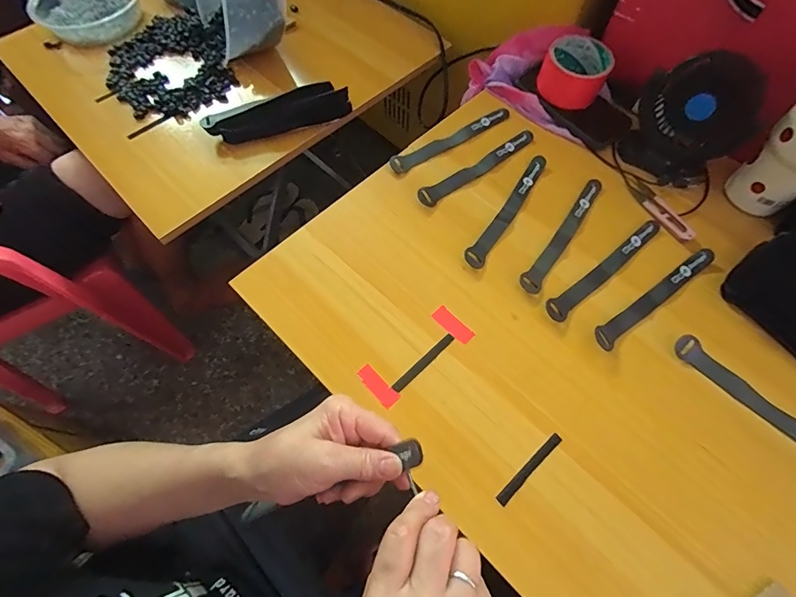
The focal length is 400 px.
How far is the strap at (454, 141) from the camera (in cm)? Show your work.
Opposite edges: (391, 168), (509, 115)
True size ~ 17.7 cm
Size in pixels = sqrt((509 - 391)**2 + (168 - 115)**2) = 129 px
Depth = focal length * true size / size in pixels = 400 * 17.7 / 129 = 54.9 cm
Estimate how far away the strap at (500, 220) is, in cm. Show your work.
Opposite edges: (540, 156), (469, 265)
True size ~ 16.2 cm
Size in pixels = sqrt((540 - 469)**2 + (265 - 156)**2) = 130 px
Depth = focal length * true size / size in pixels = 400 * 16.2 / 130 = 49.8 cm
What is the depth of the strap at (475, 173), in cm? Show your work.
Opposite edges: (420, 201), (533, 138)
True size ~ 17.0 cm
Size in pixels = sqrt((533 - 420)**2 + (201 - 138)**2) = 129 px
Depth = focal length * true size / size in pixels = 400 * 17.0 / 129 = 52.7 cm
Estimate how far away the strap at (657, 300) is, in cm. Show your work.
Opposite edges: (597, 344), (707, 248)
True size ~ 15.9 cm
Size in pixels = sqrt((707 - 597)**2 + (344 - 248)**2) = 146 px
Depth = focal length * true size / size in pixels = 400 * 15.9 / 146 = 43.6 cm
